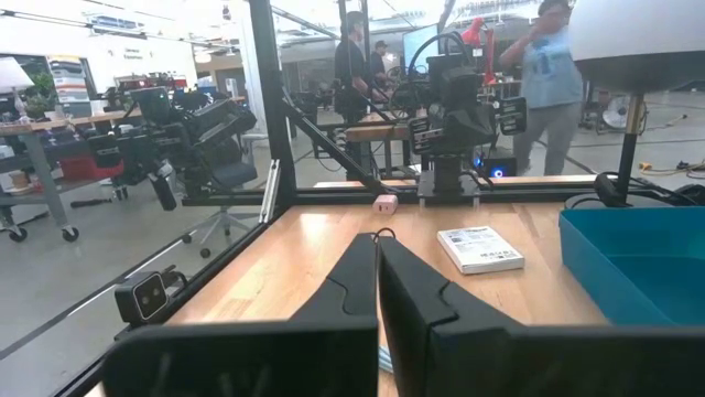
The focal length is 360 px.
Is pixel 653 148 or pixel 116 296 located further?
pixel 653 148

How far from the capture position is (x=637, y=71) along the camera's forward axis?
0.47m

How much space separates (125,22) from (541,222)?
521.3 centimetres

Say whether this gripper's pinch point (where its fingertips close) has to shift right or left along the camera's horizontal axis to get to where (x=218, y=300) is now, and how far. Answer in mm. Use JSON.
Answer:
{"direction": "left", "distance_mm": 187}

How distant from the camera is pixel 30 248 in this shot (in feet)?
9.74

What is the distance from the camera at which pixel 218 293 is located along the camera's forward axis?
1.591 ft

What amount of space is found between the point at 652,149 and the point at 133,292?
4.60m

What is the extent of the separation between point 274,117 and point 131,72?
4.62 m

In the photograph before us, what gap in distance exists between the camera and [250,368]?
3.6 centimetres

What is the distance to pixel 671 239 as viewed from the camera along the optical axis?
0.46 m

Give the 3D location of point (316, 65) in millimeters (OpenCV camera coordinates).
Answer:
(-373, -1347, 3709)

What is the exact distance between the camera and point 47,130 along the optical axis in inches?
127.69

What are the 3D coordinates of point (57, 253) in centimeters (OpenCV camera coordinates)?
(-235.9, 46.0, 283.8)

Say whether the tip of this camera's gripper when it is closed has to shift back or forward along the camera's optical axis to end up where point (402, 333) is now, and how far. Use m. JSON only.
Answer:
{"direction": "back", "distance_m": 0.032}

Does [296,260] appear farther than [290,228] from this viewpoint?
No

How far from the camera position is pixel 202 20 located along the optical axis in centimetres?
462.4

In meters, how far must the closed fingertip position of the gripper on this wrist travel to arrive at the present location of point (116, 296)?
0.42

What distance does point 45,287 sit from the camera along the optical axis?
2308 millimetres

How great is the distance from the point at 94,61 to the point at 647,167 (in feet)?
19.16

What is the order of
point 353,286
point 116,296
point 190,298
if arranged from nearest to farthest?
point 353,286 < point 116,296 < point 190,298

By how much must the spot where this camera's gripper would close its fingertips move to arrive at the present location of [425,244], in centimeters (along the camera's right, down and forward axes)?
(10.6, 5.9, 46.3)

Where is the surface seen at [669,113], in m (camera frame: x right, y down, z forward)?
(4.111, -1.069, 4.610)

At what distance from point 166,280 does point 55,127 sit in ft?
12.28

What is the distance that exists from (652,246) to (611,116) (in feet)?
17.15

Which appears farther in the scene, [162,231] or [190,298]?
[162,231]

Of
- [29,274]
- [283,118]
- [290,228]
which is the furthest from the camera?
[29,274]

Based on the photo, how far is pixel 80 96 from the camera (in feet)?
11.71
